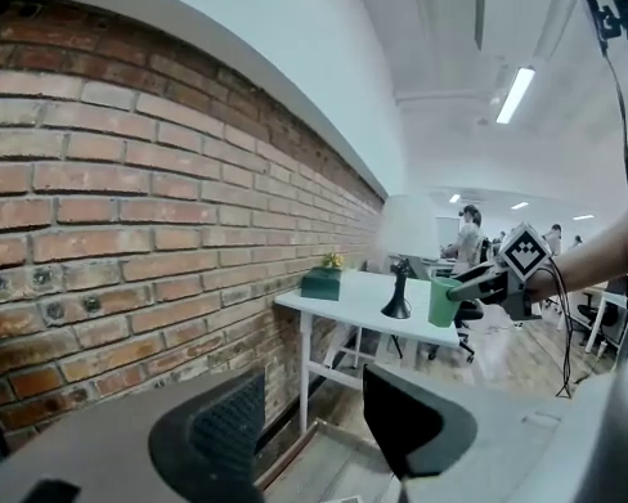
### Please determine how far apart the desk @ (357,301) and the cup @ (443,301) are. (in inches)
15.2 inches

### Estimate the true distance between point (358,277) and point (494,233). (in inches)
206.0 inches

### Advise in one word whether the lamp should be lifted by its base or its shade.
Base

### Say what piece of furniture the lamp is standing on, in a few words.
A white table

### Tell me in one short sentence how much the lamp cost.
The photo doesn't show what the lamp cost.

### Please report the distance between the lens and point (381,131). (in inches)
55.8 inches

